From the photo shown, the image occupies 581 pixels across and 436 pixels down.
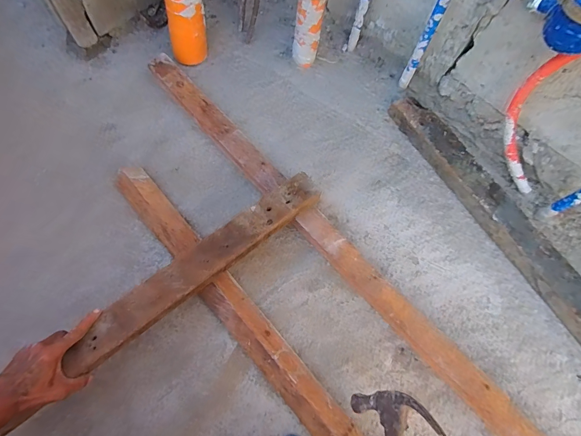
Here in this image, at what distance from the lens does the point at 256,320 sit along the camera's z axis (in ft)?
1.95

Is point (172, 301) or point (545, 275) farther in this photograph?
point (545, 275)

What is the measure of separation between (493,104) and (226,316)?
2.292 ft

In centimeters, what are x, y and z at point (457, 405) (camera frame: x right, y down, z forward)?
(29.0, 32.8, 60.9)

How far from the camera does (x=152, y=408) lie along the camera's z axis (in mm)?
572

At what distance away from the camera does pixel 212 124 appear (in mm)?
735

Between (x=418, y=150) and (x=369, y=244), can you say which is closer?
(x=369, y=244)

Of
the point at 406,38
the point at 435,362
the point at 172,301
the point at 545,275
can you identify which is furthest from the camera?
the point at 406,38

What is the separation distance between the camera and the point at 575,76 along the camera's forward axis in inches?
23.89

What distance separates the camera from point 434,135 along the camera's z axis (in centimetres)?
75.6

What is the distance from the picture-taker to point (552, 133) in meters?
0.70

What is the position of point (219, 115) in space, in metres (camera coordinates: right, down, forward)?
(-0.166, -0.235, 0.753)

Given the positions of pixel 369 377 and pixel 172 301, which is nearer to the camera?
pixel 172 301

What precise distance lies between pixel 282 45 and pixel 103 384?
0.88m

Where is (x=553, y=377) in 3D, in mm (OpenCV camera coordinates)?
(467, 286, 635)

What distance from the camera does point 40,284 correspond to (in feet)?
2.11

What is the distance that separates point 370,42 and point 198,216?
598mm

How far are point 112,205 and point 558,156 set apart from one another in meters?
0.92

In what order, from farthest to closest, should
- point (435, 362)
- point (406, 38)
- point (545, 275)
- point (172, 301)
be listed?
1. point (406, 38)
2. point (545, 275)
3. point (435, 362)
4. point (172, 301)

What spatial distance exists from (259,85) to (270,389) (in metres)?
0.69

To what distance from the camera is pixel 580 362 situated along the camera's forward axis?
0.65 m

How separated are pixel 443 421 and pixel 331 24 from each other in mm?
926

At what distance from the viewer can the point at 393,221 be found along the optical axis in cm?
73.0
